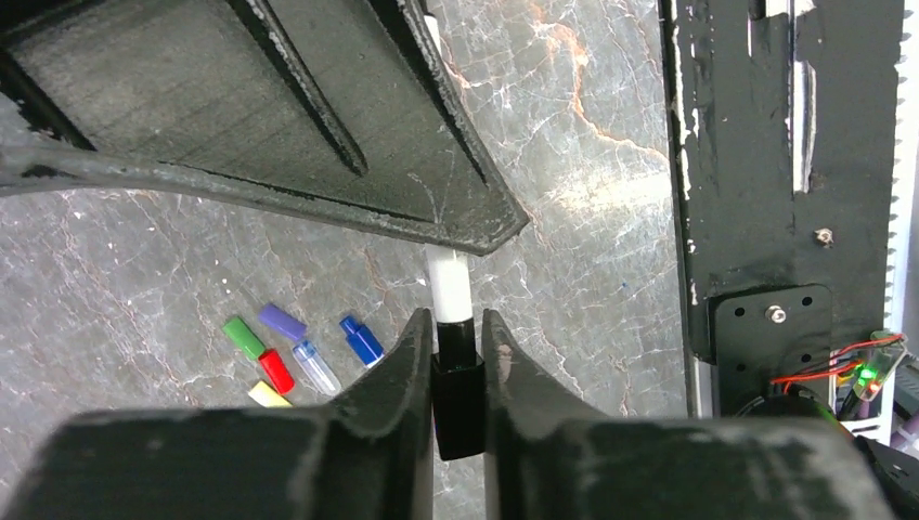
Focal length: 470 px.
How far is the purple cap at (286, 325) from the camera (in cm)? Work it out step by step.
Real span ≈ 3.2 cm
Edges: (262, 310), (304, 336)
Apparent span = √((304 − 262)² + (336 − 310)²) = 49 px
Distance from the camera = focal length × real span ÷ apparent span = 470 × 3.2 ÷ 49 = 30.7 cm
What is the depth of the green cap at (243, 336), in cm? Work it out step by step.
Real span ≈ 3.1 cm
Edges: (228, 321), (261, 355)
Apparent span = √((261 − 228)² + (355 − 321)²) = 47 px
Distance from the camera = focal length × real span ÷ apparent span = 470 × 3.1 ÷ 47 = 31.0 cm
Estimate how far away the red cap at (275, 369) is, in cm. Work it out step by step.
Real span ≈ 3.3 cm
Edges: (265, 352), (289, 391)
Apparent span = √((289 − 265)² + (391 − 352)²) = 46 px
Distance from the camera = focal length × real span ÷ apparent span = 470 × 3.3 ÷ 46 = 33.7 cm
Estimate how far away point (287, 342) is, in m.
0.322
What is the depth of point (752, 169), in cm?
27.0
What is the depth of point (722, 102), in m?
0.261
